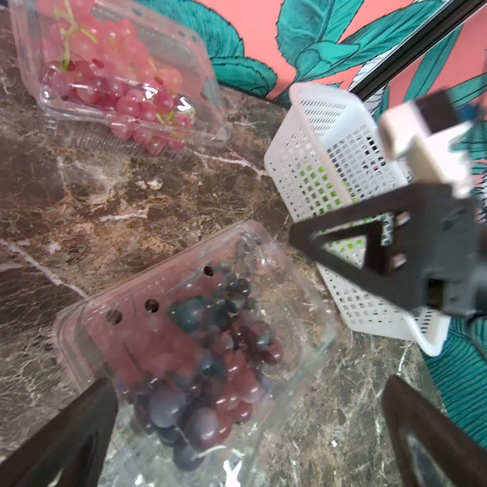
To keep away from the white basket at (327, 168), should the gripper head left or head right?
left
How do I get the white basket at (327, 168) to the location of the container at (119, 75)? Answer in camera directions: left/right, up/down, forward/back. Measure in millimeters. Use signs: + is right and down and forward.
[-199, -47, -101]
